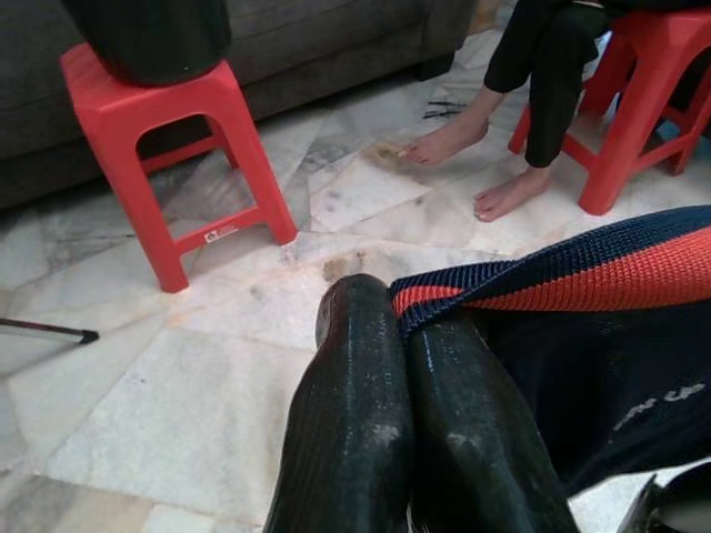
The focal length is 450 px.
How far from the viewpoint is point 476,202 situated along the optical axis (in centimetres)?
112.7

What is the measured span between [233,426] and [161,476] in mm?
138

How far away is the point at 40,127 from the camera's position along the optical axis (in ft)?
3.074

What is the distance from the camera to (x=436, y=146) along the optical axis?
108.1 centimetres

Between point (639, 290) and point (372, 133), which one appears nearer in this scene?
point (639, 290)

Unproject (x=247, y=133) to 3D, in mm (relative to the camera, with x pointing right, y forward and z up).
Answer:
(-216, 874, 263)

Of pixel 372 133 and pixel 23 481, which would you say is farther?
pixel 372 133

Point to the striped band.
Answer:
(556, 279)

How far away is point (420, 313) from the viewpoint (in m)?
0.070

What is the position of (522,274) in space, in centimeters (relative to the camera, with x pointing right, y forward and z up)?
(2.6, 7.2, -0.1)

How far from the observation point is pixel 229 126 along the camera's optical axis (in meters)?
0.846

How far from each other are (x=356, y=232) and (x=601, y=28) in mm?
627

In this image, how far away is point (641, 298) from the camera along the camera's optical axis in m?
0.072

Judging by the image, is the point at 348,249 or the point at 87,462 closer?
the point at 87,462

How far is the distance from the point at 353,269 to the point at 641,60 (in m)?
0.708

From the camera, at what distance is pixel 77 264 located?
3.407 feet

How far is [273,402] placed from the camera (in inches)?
33.09

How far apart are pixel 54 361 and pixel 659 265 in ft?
3.509
